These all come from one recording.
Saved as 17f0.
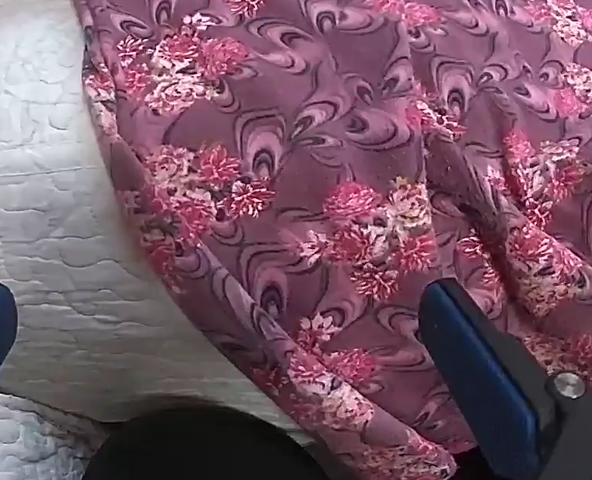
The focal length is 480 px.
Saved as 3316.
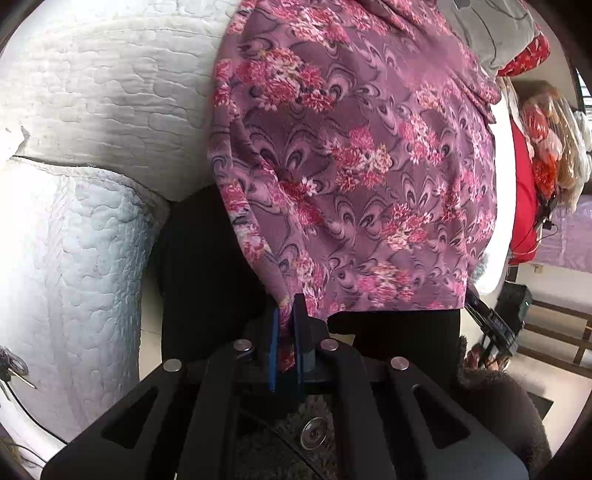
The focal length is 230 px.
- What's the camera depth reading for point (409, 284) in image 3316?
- 19.6 centimetres
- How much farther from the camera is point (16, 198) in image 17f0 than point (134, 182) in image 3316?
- 4.4 centimetres
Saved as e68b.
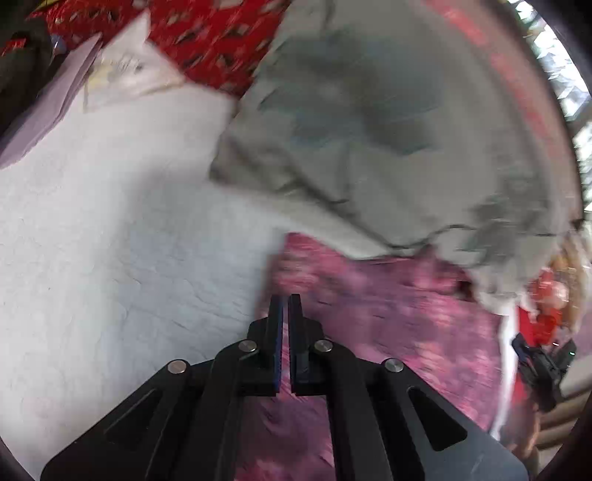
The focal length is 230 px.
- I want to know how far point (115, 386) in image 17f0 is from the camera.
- 22.8 centimetres
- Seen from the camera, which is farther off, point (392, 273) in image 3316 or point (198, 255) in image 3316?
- Point (392, 273) in image 3316
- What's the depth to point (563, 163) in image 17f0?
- 21.4 centimetres
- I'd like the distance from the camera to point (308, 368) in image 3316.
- 6.7 centimetres
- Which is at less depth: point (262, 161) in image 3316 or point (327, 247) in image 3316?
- Point (262, 161) in image 3316
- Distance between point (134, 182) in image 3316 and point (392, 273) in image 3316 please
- 24.8 centimetres
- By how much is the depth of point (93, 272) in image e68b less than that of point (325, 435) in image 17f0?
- 8.5 centimetres
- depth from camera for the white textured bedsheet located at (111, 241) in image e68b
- 13.5 centimetres
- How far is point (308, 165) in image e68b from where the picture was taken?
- 17.7 centimetres
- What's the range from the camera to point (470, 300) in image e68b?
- 22.8 centimetres
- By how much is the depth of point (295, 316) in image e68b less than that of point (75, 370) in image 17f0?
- 12.5 centimetres
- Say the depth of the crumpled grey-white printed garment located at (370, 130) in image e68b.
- 16.5 centimetres
